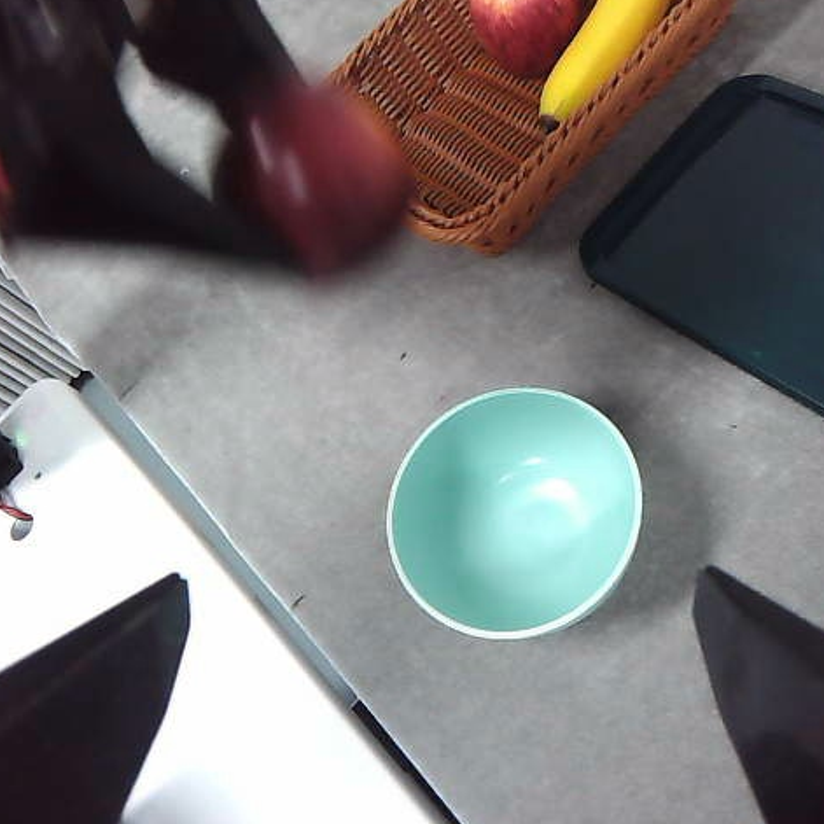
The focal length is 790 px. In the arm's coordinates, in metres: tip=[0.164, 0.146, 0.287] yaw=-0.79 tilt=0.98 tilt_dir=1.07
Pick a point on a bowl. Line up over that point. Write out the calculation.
Bowl: pixel (515, 509)
Where the gripper would land: (677, 783)
Error right in the picture ≈ -0.061 m
Error up in the picture ≈ 0.128 m
Picture right, in the arm's axes = (cos(yaw), sin(yaw)) = (cos(-0.79), sin(-0.79)) = (0.704, -0.710)
Picture up, in the arm's axes = (-sin(yaw), cos(yaw)) = (0.710, 0.704)
Move = error right × picture right + error up × picture up = -0.061 × (0.704, -0.710) + 0.128 × (0.710, 0.704) = (0.048, 0.133) m
Target = tip + move = (0.164, 0.146) + (0.048, 0.133) = (0.212, 0.279) m
Distance to move = √(0.048² + 0.133²) = 0.141 m
Lined up before moving (within 0.02 m)? 0.141 ≥ 0.02, so no
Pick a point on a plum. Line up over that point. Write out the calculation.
Plum: pixel (321, 172)
Where the gripper would land: (677, 783)
Error right in the picture ≈ -0.052 m
Error up in the picture ≈ 0.143 m
Picture right, in the arm's axes = (cos(yaw), sin(yaw)) = (cos(-0.79), sin(-0.79)) = (0.704, -0.710)
Picture up, in the arm's axes = (-sin(yaw), cos(yaw)) = (0.710, 0.704)
Move = error right × picture right + error up × picture up = -0.052 × (0.704, -0.710) + 0.143 × (0.710, 0.704) = (0.065, 0.138) m
Target = tip + move = (0.164, 0.146) + (0.065, 0.138) = (0.229, 0.284) m
Distance to move = √(0.065² + 0.138²) = 0.153 m
Lined up before moving (within 0.02 m)? 0.153 ≥ 0.02, so no
